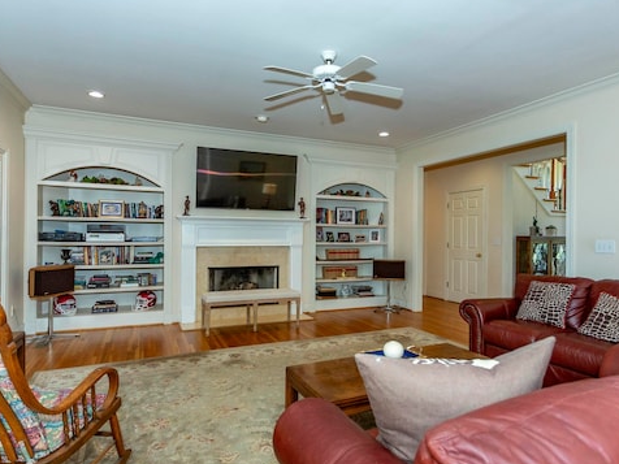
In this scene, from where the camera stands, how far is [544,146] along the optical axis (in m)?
5.71

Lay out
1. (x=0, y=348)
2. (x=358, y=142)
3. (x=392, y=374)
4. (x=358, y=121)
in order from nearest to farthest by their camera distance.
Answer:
(x=392, y=374) → (x=0, y=348) → (x=358, y=121) → (x=358, y=142)

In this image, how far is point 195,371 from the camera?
3.43m

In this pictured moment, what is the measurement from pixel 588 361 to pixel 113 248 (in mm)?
5156

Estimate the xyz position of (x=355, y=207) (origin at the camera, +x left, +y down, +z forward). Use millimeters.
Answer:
(-800, -422, 6784)

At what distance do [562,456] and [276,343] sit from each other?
3851 mm

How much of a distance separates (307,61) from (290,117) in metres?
1.62

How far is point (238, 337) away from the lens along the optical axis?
4596 mm

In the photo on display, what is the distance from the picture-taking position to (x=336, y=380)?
7.06 ft

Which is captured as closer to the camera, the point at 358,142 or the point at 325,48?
the point at 325,48

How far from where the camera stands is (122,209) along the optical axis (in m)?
5.10

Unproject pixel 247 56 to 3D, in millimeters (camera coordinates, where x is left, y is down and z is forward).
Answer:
(487, -1396, 3197)

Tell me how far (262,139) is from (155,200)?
169 centimetres

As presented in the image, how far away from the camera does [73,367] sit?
11.8 ft

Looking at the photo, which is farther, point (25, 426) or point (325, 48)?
point (325, 48)

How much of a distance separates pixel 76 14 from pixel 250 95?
67.2 inches

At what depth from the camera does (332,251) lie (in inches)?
252

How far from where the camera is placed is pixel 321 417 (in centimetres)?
121

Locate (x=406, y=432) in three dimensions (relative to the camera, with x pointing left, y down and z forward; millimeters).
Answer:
(-254, 524, 1019)

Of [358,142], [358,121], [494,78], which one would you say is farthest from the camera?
[358,142]

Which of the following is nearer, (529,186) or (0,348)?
(0,348)

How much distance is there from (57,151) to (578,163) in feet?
18.5

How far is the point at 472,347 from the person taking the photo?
356 centimetres
